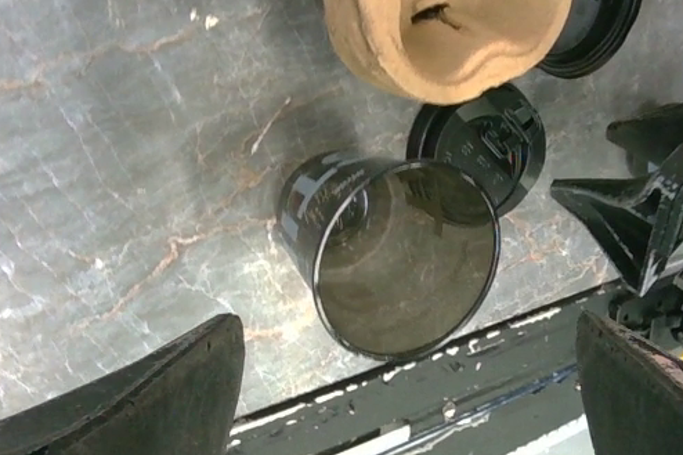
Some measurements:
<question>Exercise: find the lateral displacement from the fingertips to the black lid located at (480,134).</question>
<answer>right 41 mm</answer>
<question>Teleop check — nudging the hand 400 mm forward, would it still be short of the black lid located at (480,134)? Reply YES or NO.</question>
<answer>NO</answer>
